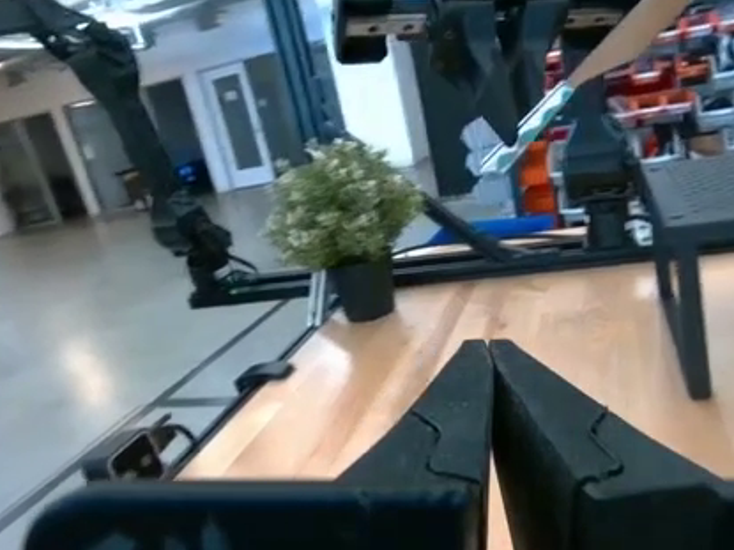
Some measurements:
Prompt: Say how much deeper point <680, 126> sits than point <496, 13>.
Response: Roughly 178.6 cm

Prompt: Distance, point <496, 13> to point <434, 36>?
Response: Roughly 3.9 cm

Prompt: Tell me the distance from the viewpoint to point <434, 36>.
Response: Roughly 32.8 cm

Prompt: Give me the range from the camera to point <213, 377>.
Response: Roughly 280.0 cm

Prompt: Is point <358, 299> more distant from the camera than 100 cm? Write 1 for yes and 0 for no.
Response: 0

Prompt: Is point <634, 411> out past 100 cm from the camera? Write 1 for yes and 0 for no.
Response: 0

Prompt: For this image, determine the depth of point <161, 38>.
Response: Roughly 508.6 cm

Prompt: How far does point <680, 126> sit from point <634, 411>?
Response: Roughly 210.9 cm

